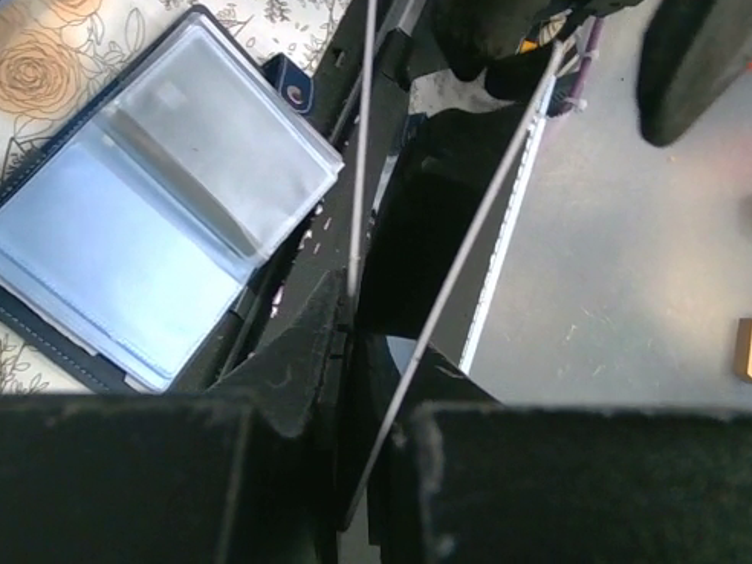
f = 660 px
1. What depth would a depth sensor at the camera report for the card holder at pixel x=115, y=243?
26.5 centimetres.
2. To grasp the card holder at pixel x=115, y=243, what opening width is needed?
10.0 centimetres.
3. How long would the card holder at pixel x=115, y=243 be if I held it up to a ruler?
14.2 centimetres.
